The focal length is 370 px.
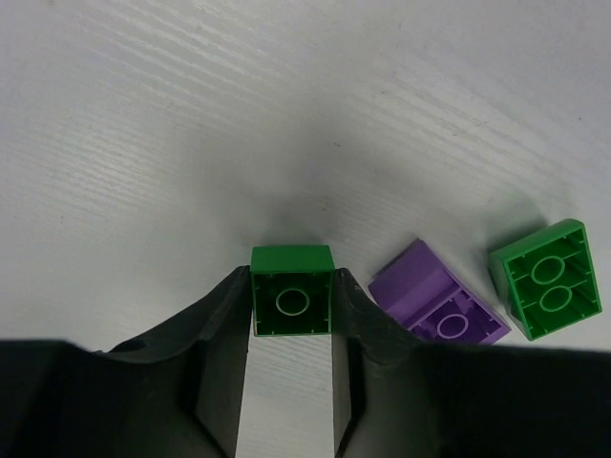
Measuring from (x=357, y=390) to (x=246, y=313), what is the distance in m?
0.075

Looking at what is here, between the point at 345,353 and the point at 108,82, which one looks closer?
the point at 345,353

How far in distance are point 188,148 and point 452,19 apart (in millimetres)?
101

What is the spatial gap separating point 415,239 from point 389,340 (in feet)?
0.290

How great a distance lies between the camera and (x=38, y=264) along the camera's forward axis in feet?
0.502

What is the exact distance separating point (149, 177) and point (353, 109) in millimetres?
80

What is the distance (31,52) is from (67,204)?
0.173 ft

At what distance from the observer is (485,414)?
30mm

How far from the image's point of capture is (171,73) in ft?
0.408

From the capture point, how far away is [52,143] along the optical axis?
13.2 cm

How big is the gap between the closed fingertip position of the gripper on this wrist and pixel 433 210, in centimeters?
6.6

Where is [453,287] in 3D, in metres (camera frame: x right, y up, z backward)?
(0.060, -0.021, -0.145)

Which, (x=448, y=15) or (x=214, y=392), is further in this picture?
(x=448, y=15)

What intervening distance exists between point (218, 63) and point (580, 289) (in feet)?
0.547

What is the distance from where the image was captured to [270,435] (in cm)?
21.0

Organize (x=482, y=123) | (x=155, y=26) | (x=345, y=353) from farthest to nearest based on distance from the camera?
(x=482, y=123) > (x=155, y=26) > (x=345, y=353)

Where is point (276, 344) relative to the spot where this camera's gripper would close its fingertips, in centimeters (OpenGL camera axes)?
(-0.7, -3.6, -3.1)

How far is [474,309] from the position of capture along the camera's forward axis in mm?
155

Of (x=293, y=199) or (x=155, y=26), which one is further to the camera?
(x=293, y=199)

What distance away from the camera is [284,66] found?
12.6 centimetres

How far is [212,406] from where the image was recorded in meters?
0.087

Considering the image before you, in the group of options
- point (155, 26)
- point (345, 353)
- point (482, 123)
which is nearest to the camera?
point (345, 353)

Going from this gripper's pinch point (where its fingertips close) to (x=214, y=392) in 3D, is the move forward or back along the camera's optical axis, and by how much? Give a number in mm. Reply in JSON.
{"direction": "back", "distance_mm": 61}

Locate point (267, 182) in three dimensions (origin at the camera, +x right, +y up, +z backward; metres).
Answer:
(-0.013, 0.020, -0.144)

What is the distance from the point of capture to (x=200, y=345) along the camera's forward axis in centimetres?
7.8

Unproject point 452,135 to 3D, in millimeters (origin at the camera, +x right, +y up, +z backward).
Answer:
(57, 38, -140)

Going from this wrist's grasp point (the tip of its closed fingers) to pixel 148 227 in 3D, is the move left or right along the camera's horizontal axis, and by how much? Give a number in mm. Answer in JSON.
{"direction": "left", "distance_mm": 56}
